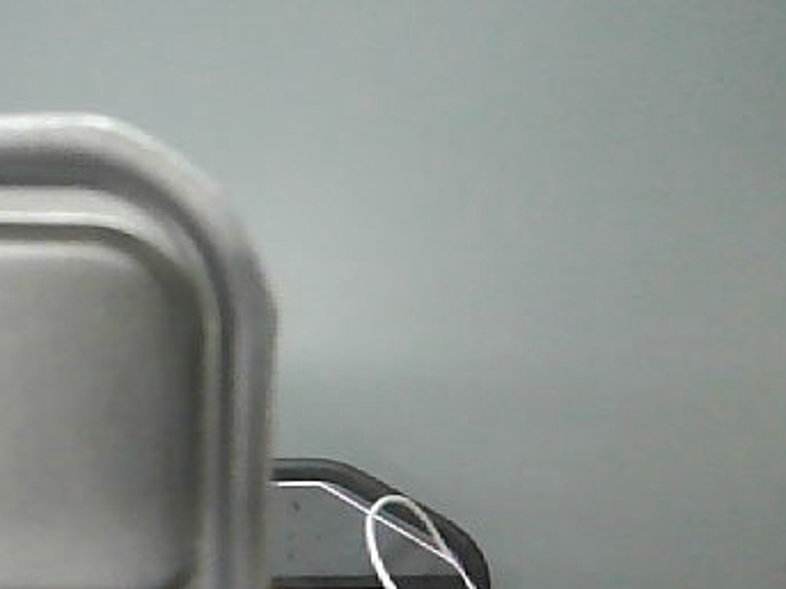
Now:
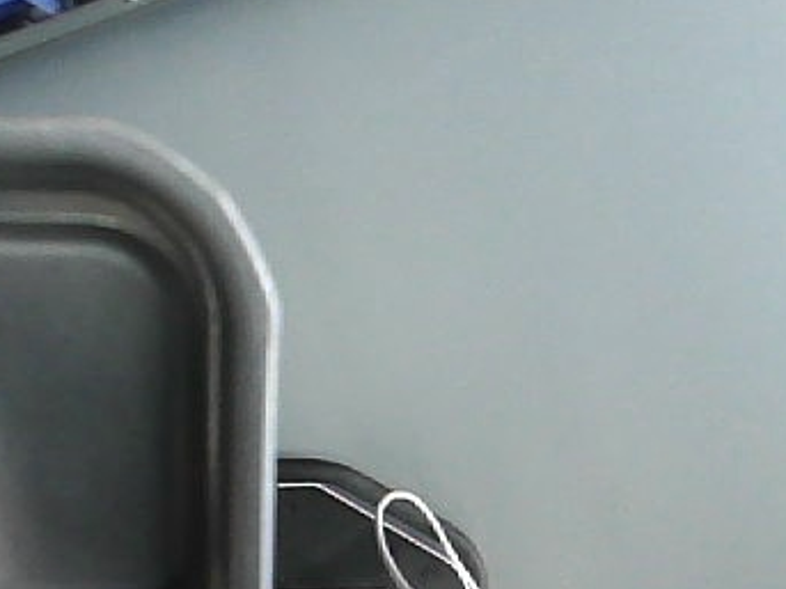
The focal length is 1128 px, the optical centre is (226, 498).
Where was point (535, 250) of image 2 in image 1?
[540, 252]
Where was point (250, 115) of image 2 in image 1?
[258, 116]
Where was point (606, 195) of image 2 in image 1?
[611, 198]
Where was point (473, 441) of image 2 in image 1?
[476, 441]
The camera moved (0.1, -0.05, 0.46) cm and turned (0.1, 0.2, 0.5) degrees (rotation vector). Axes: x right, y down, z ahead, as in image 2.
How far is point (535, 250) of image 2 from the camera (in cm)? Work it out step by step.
In image 1: (540, 252)
Lens distortion: small
Corrected for the turn = (540, 252) rotated by (-0.1, -0.2, -0.5) degrees = (533, 252)
Shift in x = 533 - 535 = -2 px, too small to triangulate
Estimated depth ≈ 95.6 cm
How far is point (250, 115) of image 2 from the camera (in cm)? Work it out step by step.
In image 1: (258, 116)
Lens distortion: small
Corrected for the turn = (258, 116) rotated by (-0.1, -0.2, -0.5) degrees = (251, 118)
Shift in y = 118 - 115 = 3 px, too small to triangulate
Estimated depth ≈ 92.5 cm
